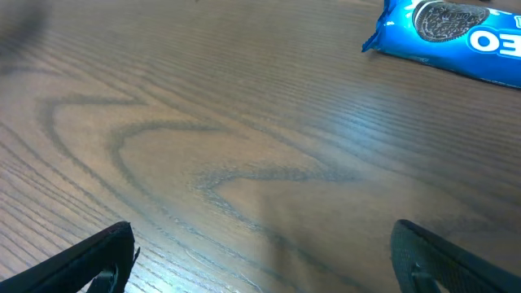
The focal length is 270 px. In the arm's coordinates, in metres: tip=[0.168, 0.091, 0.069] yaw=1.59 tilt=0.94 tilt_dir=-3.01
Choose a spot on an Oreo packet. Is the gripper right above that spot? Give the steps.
Oreo packet: pixel (458, 37)
Going straight down, the gripper lands at: (277, 262)
Error right in the picture ≈ 0.136 m
Error up in the picture ≈ 0.141 m
Picture right, in the arm's axes = (cos(yaw), sin(yaw)) = (cos(1.59), sin(1.59)) = (-0.019, 1.000)
Picture up, in the arm's axes = (-sin(yaw), cos(yaw)) = (-1.000, -0.019)
Move = error right × picture right + error up × picture up = 0.136 × (-0.019, 1.000) + 0.141 × (-1.000, -0.019) = (-0.144, 0.133) m
Goal = tip + move = (0.168, 0.091) + (-0.144, 0.133) = (0.024, 0.224) m
Distance to move = √((-0.144)² + 0.133²) = 0.196 m
Lined up (within 0.02 m)? 0.196 ≥ 0.02, so no
